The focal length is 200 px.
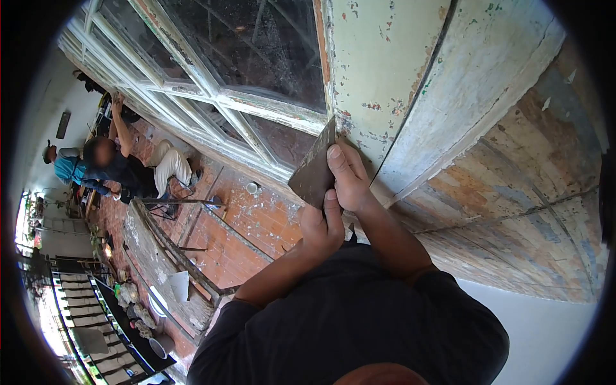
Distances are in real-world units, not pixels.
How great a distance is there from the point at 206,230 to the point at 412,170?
1782mm

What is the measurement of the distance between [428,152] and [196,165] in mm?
2131

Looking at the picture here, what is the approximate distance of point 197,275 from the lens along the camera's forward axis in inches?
19.89

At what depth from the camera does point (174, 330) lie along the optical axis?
132.4 centimetres

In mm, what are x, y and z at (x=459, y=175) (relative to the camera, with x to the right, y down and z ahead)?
(132, -21, 144)

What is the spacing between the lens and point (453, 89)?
91 millimetres

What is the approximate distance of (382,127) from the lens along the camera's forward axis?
18.3cm

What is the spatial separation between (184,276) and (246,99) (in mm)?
544

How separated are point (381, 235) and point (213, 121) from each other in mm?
613

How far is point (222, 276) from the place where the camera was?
1442 millimetres

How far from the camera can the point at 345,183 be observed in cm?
23.6

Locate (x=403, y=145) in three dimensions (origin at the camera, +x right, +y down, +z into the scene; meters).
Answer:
(0.095, -0.057, 0.189)

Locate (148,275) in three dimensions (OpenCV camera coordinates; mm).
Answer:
(-639, 296, 513)

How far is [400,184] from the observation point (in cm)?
28.6

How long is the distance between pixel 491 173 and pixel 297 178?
0.571ft

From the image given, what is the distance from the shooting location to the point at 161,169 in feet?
4.185

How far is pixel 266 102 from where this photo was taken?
259mm
